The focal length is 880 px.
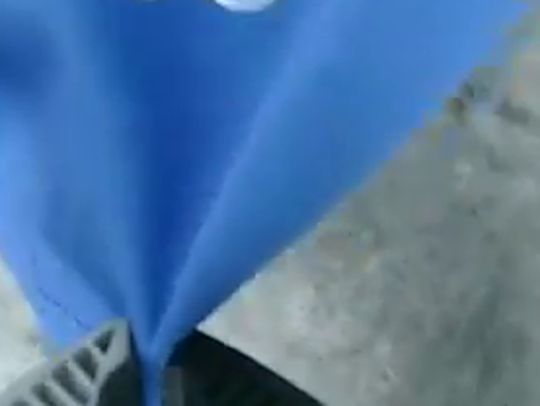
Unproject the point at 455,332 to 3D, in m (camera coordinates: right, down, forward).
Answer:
(0.048, 0.033, 0.230)

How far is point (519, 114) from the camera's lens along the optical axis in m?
0.211

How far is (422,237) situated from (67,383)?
0.129 metres

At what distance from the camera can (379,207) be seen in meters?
0.218

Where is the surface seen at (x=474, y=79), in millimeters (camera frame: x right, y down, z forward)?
(48, -29, 208)

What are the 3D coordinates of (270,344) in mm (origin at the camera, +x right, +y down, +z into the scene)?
(0, 37, 229)

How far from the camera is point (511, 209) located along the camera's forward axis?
220mm

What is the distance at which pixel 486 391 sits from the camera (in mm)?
236

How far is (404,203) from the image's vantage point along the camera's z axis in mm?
218

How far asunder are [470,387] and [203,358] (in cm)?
13.4

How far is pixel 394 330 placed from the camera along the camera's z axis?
22.9 centimetres

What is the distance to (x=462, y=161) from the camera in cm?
21.5

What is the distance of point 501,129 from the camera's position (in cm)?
21.3

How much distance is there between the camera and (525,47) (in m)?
0.206

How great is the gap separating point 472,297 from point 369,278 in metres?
0.027
